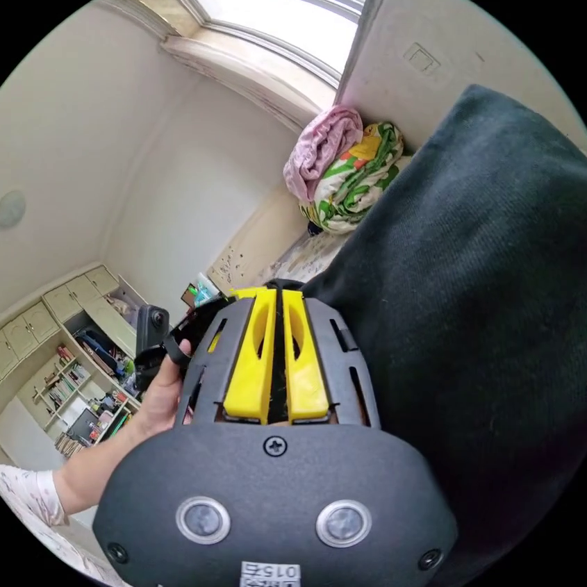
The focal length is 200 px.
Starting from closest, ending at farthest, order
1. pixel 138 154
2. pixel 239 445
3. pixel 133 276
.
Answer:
1. pixel 239 445
2. pixel 138 154
3. pixel 133 276

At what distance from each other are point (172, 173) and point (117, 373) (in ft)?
9.40

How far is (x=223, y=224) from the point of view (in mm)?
2276

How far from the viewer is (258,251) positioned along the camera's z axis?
234.6 centimetres

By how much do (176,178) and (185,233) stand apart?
76.9 centimetres

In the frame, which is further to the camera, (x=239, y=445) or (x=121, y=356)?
(x=121, y=356)

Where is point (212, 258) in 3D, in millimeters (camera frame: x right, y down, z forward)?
(-1061, -478, 2433)

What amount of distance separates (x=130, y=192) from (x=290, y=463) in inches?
137.95

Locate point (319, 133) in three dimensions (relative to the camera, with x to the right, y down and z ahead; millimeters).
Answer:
(163, -869, 862)

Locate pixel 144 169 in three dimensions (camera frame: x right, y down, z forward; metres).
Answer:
(-2.075, -1.809, 1.945)

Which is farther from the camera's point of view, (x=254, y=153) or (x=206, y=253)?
(x=206, y=253)

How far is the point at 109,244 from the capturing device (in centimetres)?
235.5

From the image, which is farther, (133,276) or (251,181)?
(133,276)

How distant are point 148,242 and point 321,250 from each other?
2625mm

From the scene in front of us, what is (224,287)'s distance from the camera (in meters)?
2.42

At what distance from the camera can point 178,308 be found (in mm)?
2717

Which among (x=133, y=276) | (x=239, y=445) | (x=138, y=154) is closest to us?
(x=239, y=445)

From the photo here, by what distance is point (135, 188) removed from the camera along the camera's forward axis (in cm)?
204.8

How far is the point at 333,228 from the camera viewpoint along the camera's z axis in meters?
0.99

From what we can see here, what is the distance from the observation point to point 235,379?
6.6 centimetres

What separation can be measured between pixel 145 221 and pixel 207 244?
1.11m

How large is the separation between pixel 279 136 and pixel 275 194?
0.72 metres

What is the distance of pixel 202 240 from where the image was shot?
2.35 meters
